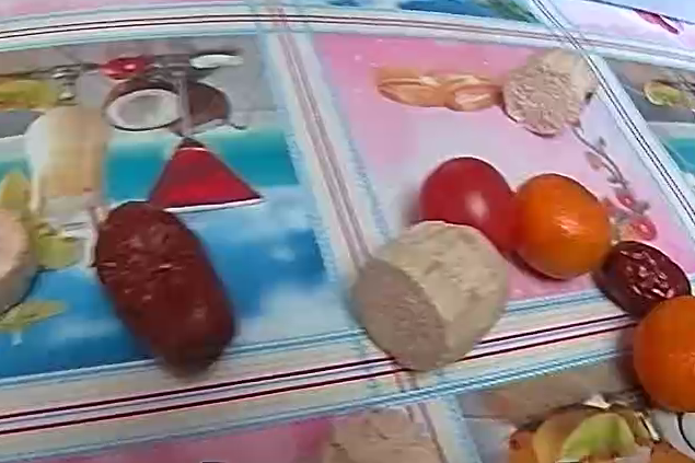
Tell me the width of the round tan chunk at [435, 287] in the real world.
(A) 12mm (B) 39mm (C) 69mm (D) 22mm
=> (B) 39mm
